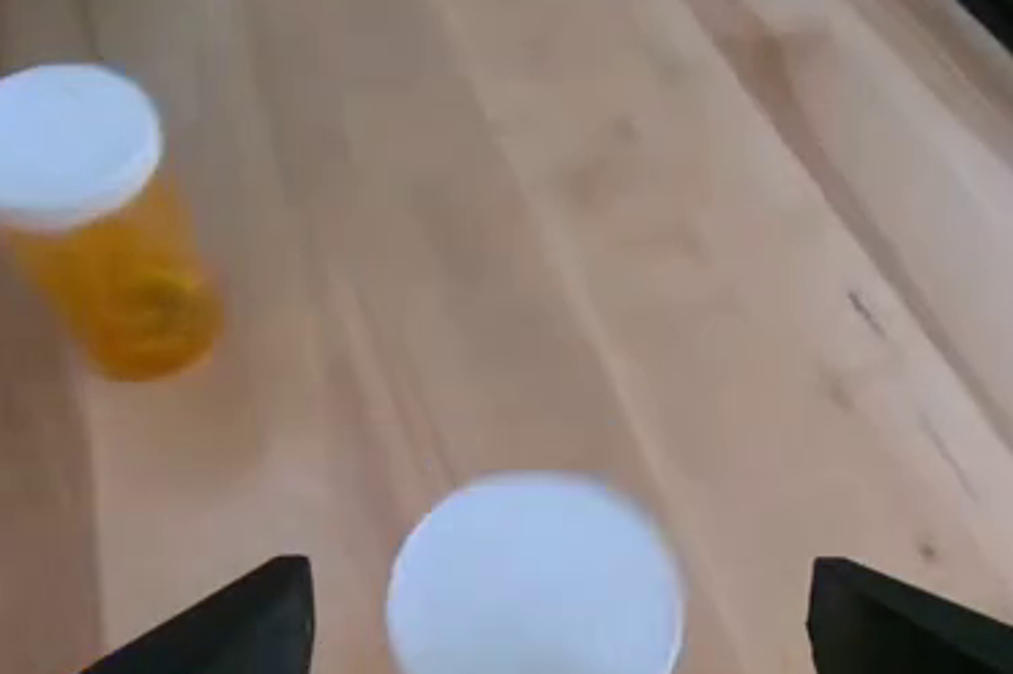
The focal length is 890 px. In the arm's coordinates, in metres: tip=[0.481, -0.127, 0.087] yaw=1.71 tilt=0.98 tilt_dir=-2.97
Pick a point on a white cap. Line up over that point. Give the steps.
White cap: at (533, 615)
Where the gripper would land: (572, 660)
Error right in the picture: about -0.005 m
Error up in the picture: about 0.007 m
Picture right, in the arm's axes = (cos(yaw), sin(yaw)) = (cos(1.71), sin(1.71)) = (-0.139, 0.990)
Picture up, in the arm's axes = (-sin(yaw), cos(yaw)) = (-0.990, -0.139)
Move = error right * picture right + error up * picture up = -0.005 * (-0.139, 0.990) + 0.007 * (-0.990, -0.139) = (-0.006, -0.006) m
New position = tip + move = (0.481, -0.127) + (-0.006, -0.006) = (0.475, -0.133) m
Distance to move = sqrt((-0.006)^2 + (-0.006)^2) = 0.008 m
Lined up to begin with (within 0.02 m)? 0.008 < 0.02, so yes
